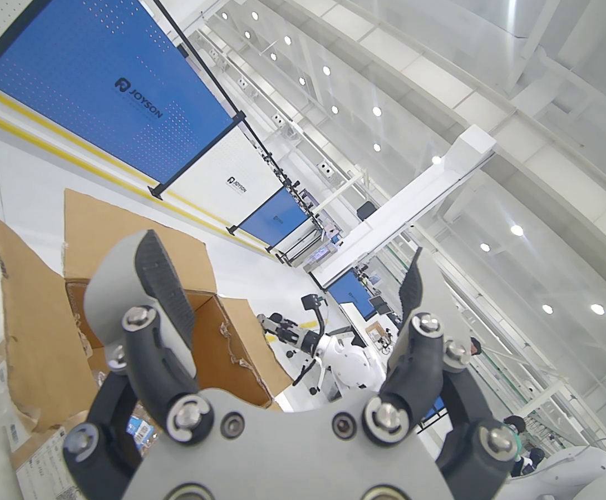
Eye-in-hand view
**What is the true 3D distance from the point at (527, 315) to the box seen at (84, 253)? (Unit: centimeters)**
1163.6 centimeters

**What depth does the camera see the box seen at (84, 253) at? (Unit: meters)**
0.307 meters

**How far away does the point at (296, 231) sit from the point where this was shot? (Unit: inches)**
203.8 inches

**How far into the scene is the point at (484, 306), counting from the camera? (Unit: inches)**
359.4 inches

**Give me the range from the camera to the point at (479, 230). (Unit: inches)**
356.7 inches

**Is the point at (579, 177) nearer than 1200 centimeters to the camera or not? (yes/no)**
Yes

